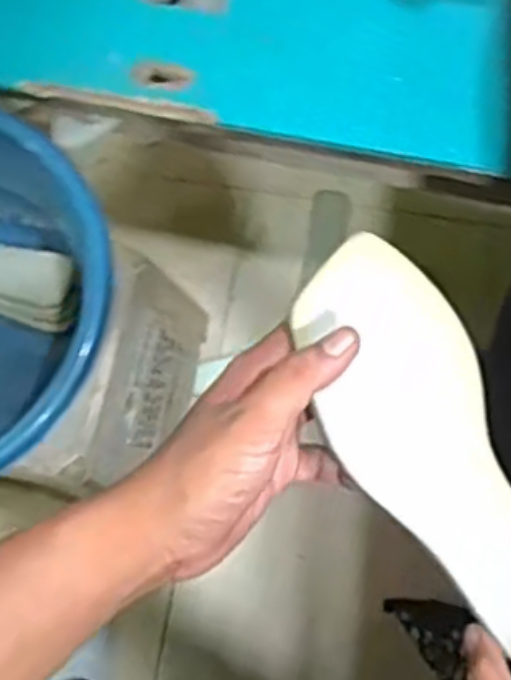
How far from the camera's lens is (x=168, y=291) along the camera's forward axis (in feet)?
4.14

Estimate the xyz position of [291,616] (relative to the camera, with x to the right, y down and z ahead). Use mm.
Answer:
(53, 375, 1373)

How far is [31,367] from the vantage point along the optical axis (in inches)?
45.10

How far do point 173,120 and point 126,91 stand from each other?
0.185ft

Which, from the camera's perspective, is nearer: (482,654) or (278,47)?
(482,654)

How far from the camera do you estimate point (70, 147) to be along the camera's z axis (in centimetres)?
134.8

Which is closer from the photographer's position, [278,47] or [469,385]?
[469,385]

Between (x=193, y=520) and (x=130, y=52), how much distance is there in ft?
2.37

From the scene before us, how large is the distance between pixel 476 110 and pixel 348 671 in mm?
828

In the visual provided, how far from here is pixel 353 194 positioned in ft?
4.97

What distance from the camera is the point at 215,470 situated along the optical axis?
0.42m

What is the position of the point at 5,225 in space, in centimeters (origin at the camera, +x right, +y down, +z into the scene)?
(-28.8, -13.5, 113.5)

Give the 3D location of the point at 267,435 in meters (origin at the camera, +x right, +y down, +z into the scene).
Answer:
(0.006, 0.040, 0.425)

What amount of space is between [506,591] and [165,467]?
0.19 metres

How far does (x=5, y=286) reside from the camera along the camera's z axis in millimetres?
1152

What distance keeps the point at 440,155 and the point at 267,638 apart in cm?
74.9

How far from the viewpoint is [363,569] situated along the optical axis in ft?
4.59

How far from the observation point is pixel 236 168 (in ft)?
4.98

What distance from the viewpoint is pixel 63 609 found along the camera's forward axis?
42.6 cm

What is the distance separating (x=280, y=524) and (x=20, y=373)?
0.44 meters
